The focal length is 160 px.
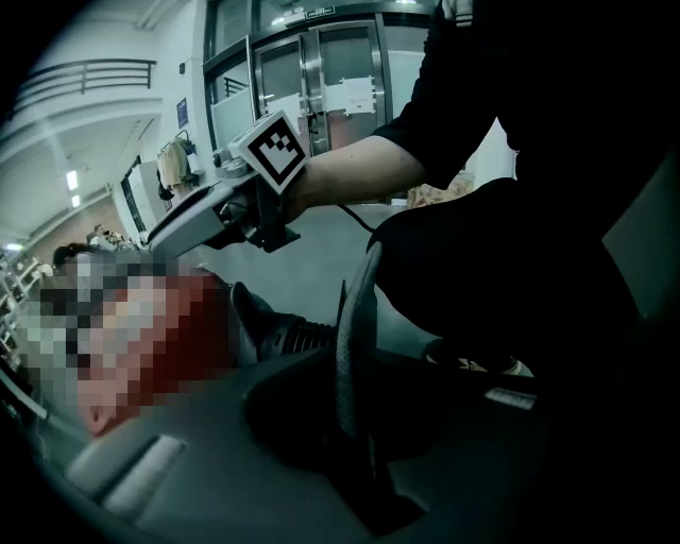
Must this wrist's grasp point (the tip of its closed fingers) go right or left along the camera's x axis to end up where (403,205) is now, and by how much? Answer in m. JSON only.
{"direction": "right", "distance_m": 0.782}

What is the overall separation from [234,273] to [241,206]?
0.953 metres

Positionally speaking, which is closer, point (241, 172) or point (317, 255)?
point (241, 172)

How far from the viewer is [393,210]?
1692 mm

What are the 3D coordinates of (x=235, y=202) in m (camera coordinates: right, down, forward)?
(-0.107, -0.068, 0.142)

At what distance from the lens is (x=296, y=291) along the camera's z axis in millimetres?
743

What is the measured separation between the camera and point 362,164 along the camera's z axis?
176 millimetres

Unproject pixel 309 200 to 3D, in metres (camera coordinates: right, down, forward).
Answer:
(-0.042, -0.097, 0.216)

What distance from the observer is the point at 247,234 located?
0.626 ft

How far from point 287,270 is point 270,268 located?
0.125 metres

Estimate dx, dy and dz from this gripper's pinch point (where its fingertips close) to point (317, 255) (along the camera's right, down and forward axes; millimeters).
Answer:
(-145, -136, 890)

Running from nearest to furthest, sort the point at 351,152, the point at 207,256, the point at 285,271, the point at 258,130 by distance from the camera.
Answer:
the point at 258,130
the point at 351,152
the point at 285,271
the point at 207,256

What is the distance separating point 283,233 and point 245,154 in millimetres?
117

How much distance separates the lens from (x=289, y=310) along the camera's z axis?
0.649 metres

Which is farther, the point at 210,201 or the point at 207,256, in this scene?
the point at 207,256

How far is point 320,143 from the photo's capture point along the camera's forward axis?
164.7 cm

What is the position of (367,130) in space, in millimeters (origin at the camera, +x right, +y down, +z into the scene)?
(318, -1569, 1465)

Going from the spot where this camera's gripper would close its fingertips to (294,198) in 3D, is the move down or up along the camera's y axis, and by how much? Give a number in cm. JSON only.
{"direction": "up", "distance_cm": 15.0}

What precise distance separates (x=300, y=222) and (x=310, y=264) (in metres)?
0.809

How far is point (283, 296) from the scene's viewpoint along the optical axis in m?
0.717

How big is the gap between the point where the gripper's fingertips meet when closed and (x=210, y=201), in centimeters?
18.1

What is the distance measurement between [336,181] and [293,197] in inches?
2.40

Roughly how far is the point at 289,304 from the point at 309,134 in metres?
2.004

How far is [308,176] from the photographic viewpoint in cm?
18.6

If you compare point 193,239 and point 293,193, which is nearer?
point 193,239

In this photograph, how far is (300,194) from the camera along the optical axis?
0.664 ft

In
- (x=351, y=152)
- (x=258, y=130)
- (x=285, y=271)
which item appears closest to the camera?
(x=258, y=130)
